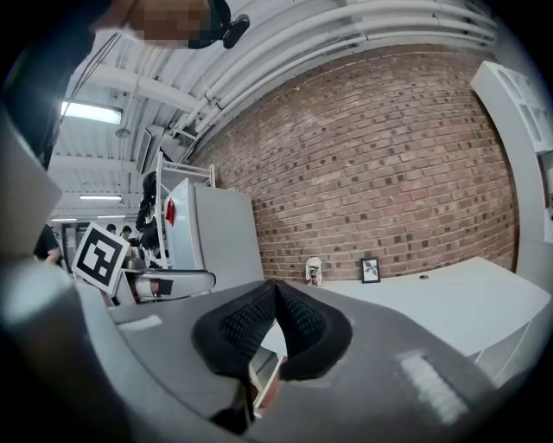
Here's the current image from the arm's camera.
nearest to cam (the spot at (170, 138)|the spot at (327, 112)) - the spot at (327, 112)
closest to lens, the spot at (174, 253) or the spot at (214, 126) - the spot at (174, 253)
the spot at (199, 120) depth value - 121.3 cm
measured depth of the spot at (314, 214) - 86.2 cm
